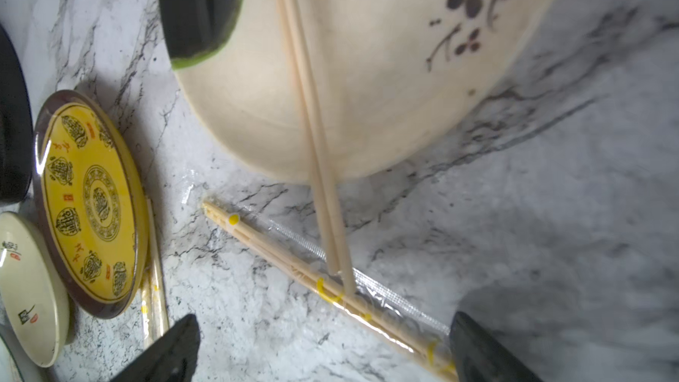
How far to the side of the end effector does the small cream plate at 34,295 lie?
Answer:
It comes to 0.332 metres left.
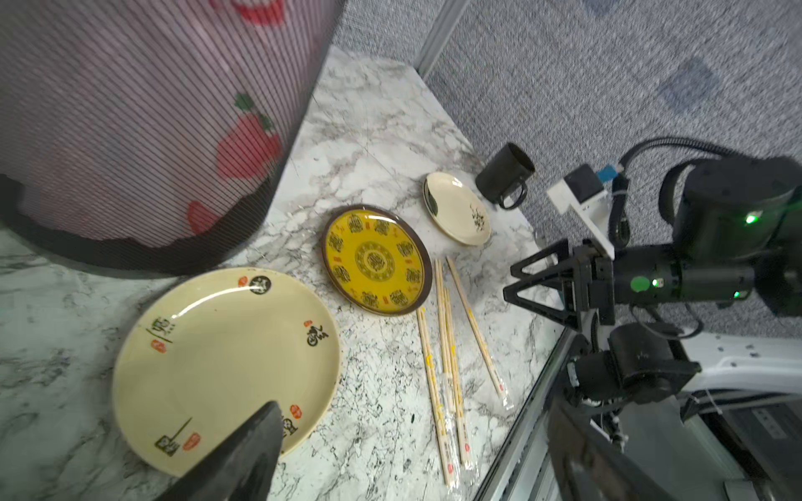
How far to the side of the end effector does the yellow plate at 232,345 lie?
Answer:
It comes to 0.144 metres left.
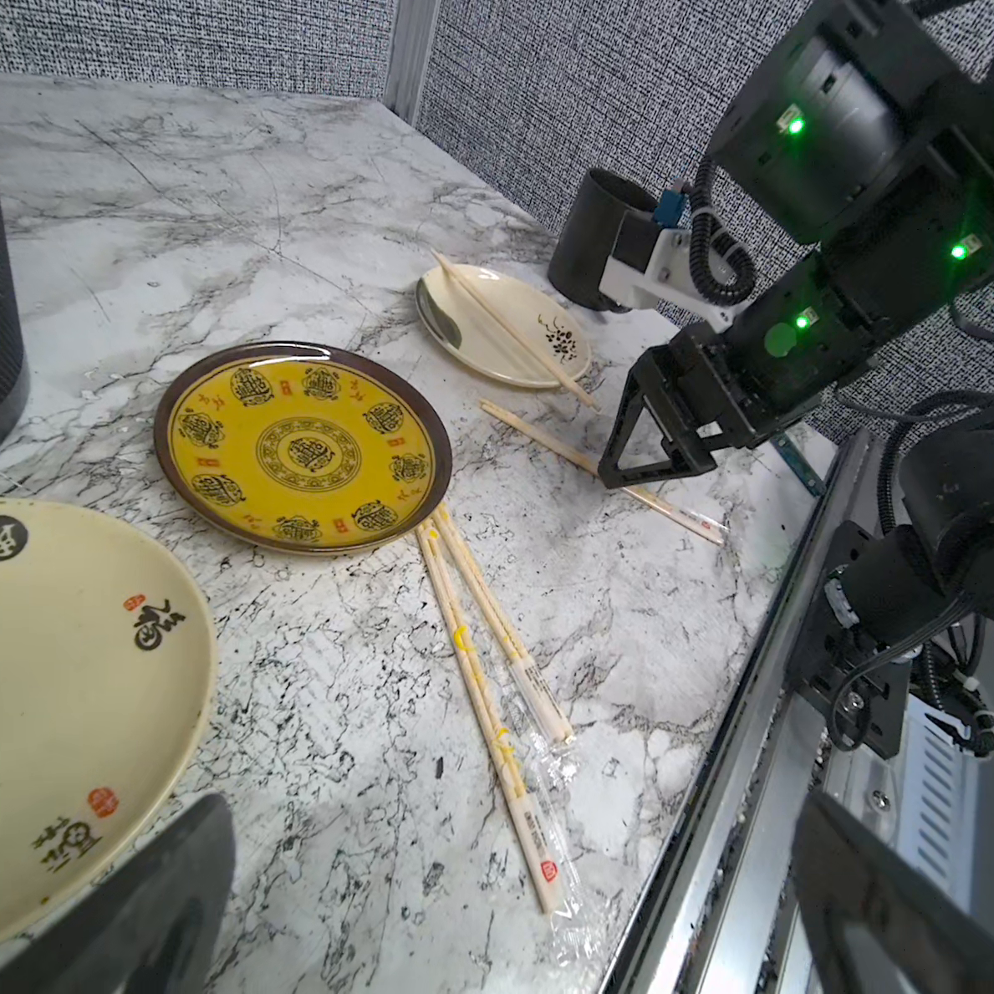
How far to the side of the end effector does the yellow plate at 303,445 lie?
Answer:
It comes to 0.109 metres left.
